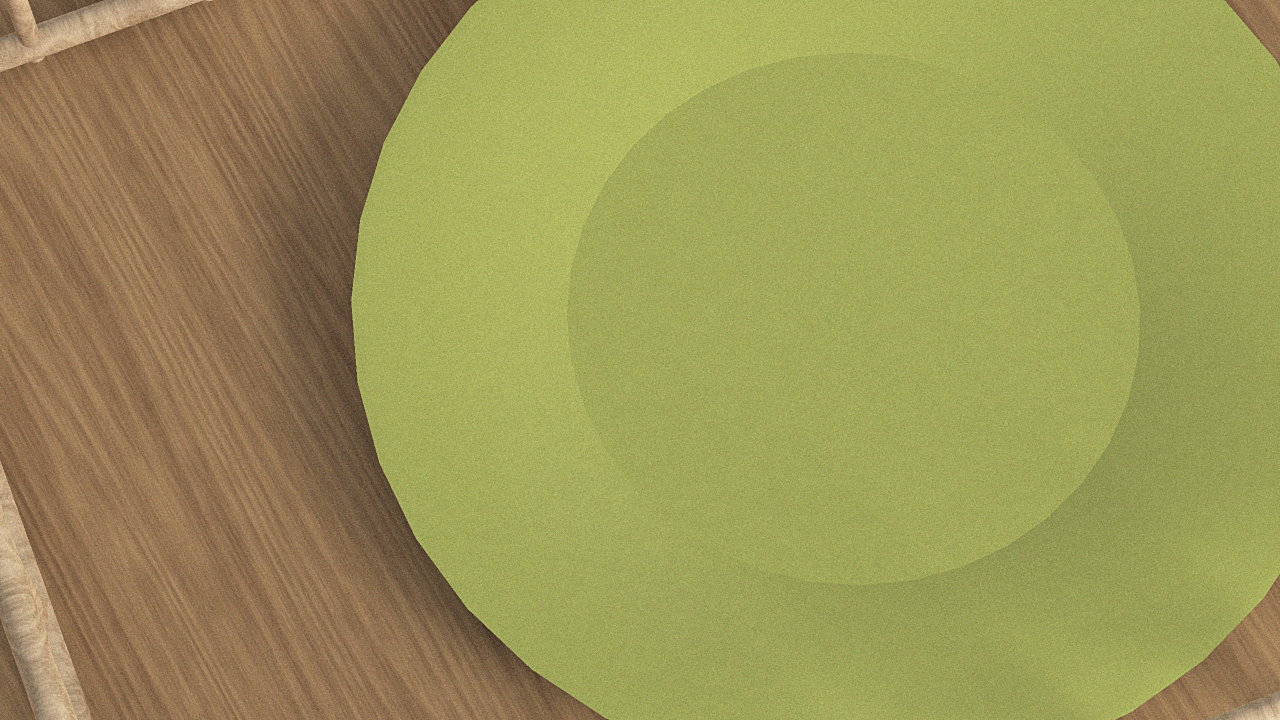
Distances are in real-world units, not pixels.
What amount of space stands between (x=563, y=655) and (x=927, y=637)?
0.084m

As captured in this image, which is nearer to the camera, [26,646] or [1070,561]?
[26,646]

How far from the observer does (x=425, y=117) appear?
3.139ft

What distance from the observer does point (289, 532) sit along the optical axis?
3.068ft

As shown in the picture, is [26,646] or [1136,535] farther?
[1136,535]

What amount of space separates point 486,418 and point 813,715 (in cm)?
10.6

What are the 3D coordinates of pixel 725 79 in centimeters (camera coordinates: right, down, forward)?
(2.1, -6.9, 97.2)

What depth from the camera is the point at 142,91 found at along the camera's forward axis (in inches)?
38.46

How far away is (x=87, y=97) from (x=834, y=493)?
0.692 feet

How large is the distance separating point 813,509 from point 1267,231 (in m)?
0.129

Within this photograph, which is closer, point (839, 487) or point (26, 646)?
point (26, 646)

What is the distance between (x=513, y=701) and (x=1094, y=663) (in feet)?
0.442

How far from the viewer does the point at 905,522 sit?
3.051ft

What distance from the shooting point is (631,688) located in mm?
905

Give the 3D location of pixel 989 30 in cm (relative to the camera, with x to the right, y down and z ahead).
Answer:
(8.6, -8.1, 97.1)

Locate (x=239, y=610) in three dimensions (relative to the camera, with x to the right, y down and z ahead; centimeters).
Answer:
(-9.4, 5.9, 92.8)

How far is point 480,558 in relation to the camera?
917 mm

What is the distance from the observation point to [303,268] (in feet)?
3.147

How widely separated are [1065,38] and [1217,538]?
13.4 cm

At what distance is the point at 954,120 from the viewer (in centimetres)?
96.7

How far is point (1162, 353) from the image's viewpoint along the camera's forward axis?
3.092 feet
